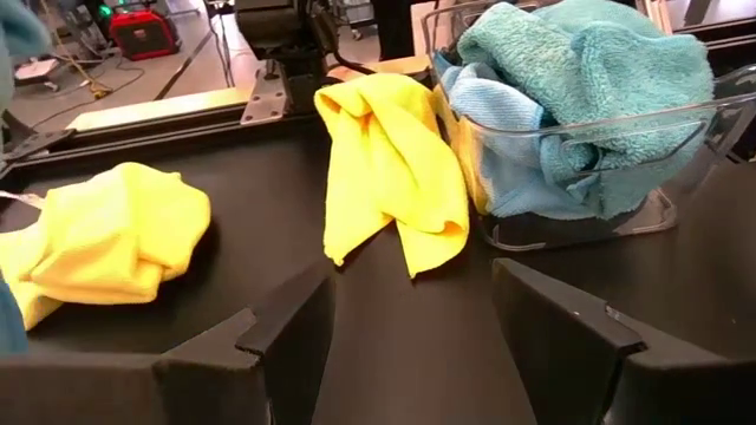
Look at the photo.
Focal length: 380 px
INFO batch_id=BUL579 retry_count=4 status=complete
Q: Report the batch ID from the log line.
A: BUL579
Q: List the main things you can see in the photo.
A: Yellow cloths, blue and teal cloths in a clear bin, dark gripper fingers, and a red and black device on the floor in the background.
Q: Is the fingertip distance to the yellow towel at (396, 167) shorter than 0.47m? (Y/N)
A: Y.
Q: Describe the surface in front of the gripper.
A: A flat black tabletop.
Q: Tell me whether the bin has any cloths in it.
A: Yes, it does.
